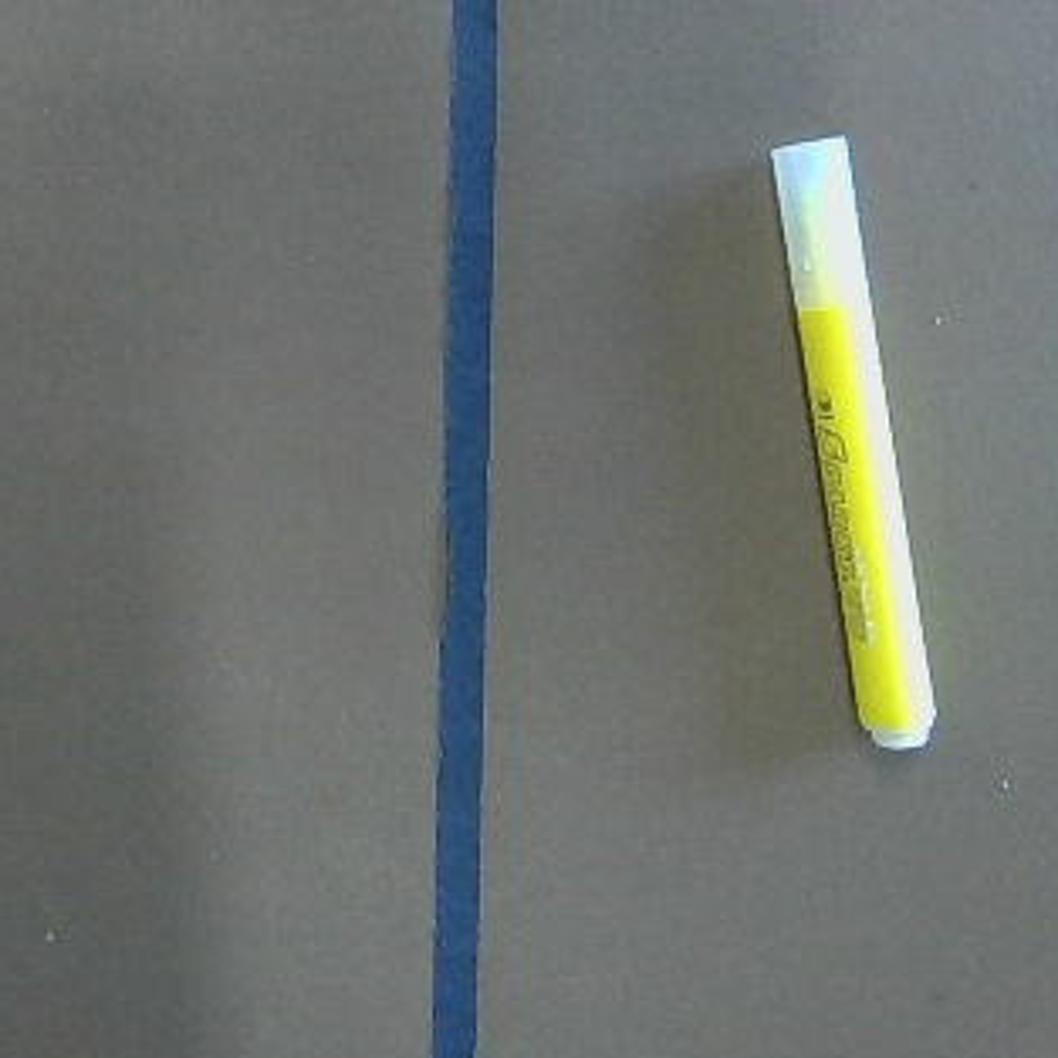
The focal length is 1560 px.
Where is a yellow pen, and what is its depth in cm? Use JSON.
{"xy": [853, 447], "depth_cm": 33.7}
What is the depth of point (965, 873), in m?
0.350
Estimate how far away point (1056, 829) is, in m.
0.348
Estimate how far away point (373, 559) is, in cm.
35.1
